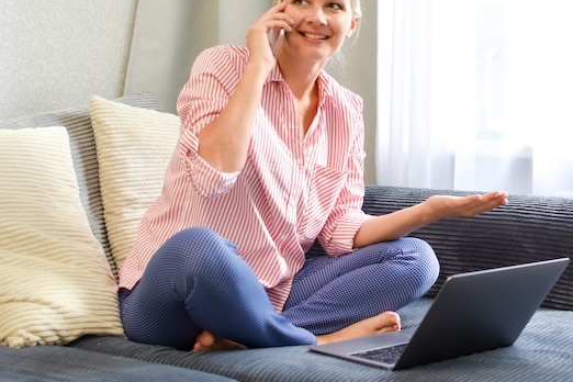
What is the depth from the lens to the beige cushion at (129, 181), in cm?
215.6
